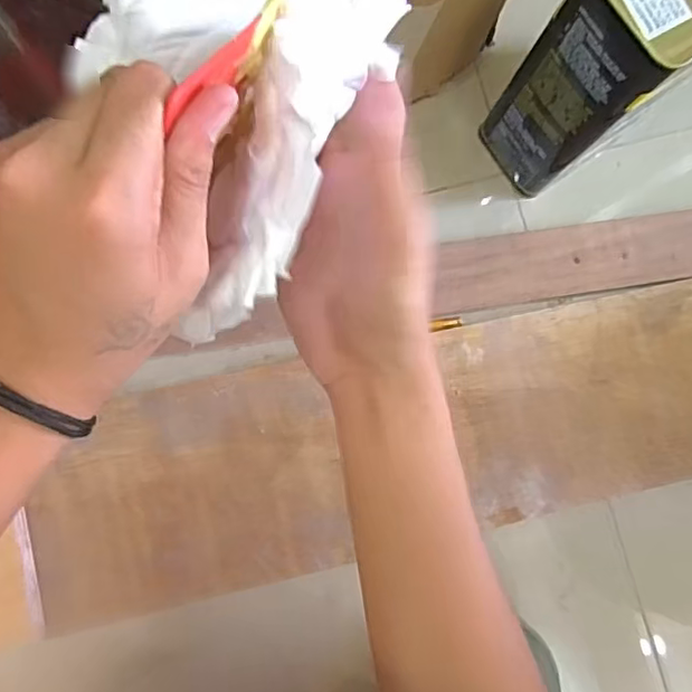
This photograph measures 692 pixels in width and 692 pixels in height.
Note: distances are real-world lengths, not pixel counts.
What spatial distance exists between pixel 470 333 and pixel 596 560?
24.1 cm

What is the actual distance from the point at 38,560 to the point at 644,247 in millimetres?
609

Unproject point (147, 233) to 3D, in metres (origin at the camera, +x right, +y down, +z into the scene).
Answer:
(-0.059, -0.033, 0.194)

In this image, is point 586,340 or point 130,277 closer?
point 130,277

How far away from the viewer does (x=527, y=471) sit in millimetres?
580

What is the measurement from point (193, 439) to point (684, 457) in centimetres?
44.5

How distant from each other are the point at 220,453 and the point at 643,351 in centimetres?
39.7

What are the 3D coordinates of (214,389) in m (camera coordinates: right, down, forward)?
(-0.115, 0.038, 0.570)

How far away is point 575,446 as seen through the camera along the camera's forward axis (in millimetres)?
585

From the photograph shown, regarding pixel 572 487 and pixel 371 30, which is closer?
pixel 371 30

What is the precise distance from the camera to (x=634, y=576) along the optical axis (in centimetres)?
59.6

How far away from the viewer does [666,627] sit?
589 mm

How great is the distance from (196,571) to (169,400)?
0.486 ft

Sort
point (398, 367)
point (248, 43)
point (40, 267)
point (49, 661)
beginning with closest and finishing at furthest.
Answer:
point (40, 267), point (248, 43), point (398, 367), point (49, 661)

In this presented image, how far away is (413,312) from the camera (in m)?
0.251

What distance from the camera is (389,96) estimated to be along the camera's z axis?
0.294 m

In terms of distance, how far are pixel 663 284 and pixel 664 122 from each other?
16.5 centimetres

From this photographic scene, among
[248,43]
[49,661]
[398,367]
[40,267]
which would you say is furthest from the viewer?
[49,661]

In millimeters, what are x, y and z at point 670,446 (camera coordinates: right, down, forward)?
(299, 93, 589)

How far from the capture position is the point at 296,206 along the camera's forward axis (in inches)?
9.17

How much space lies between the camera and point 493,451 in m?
0.579

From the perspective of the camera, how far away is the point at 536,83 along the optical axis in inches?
19.38

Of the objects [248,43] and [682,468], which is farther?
[682,468]
